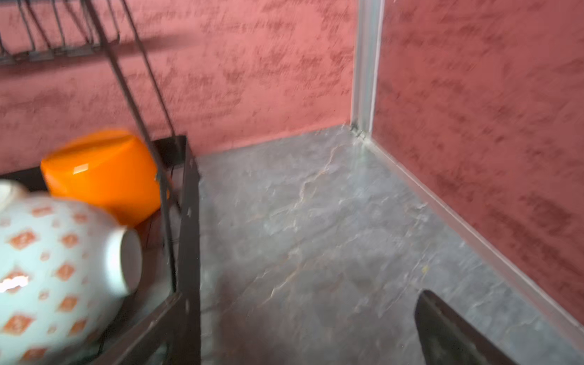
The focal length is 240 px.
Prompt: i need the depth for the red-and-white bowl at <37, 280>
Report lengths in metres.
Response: 0.145

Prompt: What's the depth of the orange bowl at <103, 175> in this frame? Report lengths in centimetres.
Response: 24.8

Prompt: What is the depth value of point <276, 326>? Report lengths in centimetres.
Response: 20.9

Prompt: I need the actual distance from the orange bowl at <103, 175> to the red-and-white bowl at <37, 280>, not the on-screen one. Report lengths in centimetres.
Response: 12.8

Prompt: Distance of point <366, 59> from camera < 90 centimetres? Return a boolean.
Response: true

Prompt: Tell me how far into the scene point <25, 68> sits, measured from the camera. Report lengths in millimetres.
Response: 336

